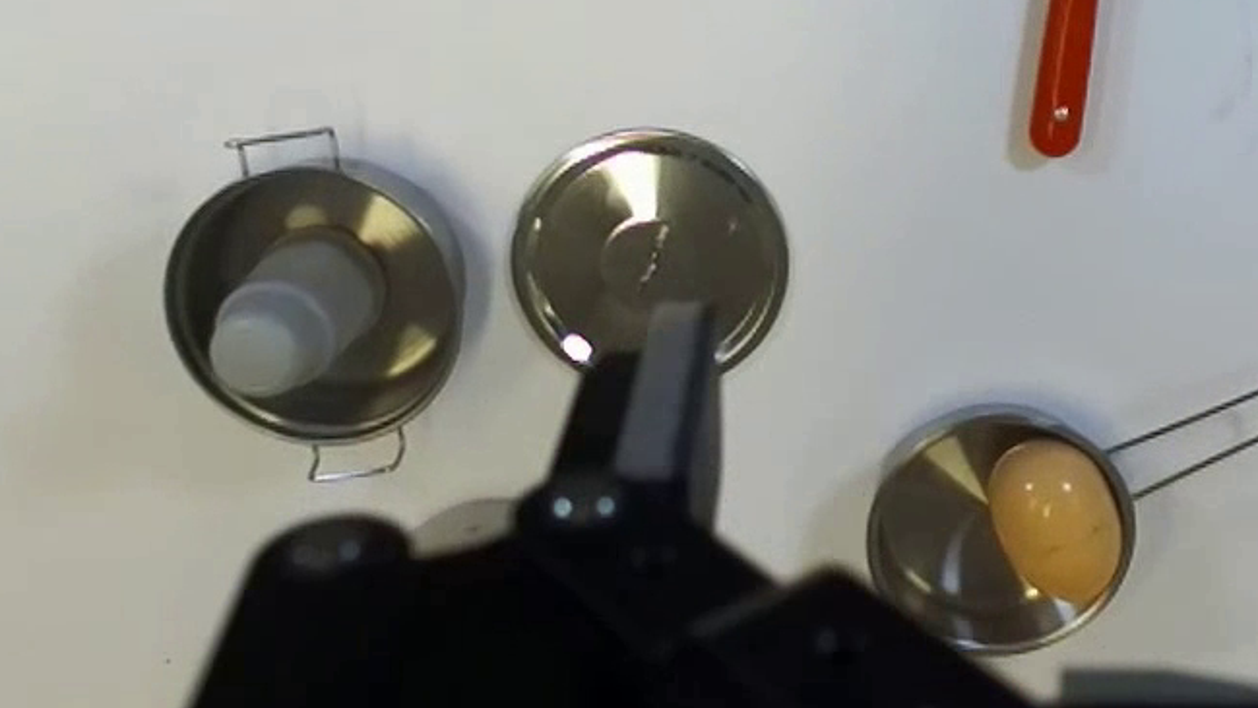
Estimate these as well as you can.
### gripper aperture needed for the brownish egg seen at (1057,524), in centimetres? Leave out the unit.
4.5

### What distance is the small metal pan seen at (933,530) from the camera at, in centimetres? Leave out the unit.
52.6

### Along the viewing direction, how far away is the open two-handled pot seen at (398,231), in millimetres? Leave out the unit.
490

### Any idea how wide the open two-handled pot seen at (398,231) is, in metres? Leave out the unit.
0.100

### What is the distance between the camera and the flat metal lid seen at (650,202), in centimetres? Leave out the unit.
50.5

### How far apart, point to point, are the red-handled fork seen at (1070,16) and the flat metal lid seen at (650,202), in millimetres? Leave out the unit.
160

